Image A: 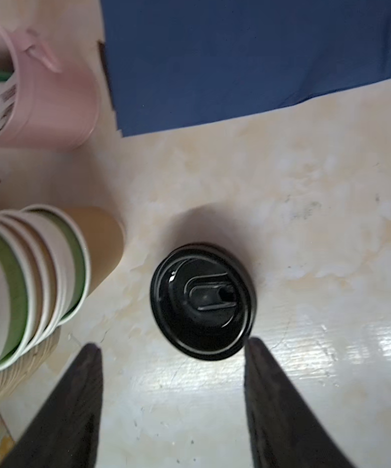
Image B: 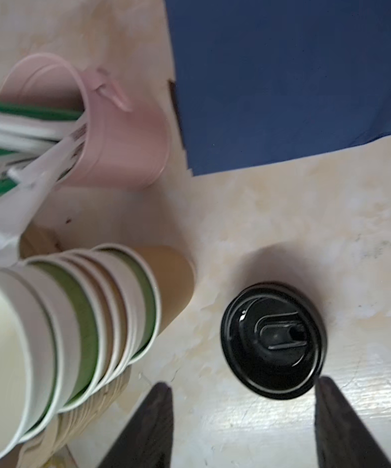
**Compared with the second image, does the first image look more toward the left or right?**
right

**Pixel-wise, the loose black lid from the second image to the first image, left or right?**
left

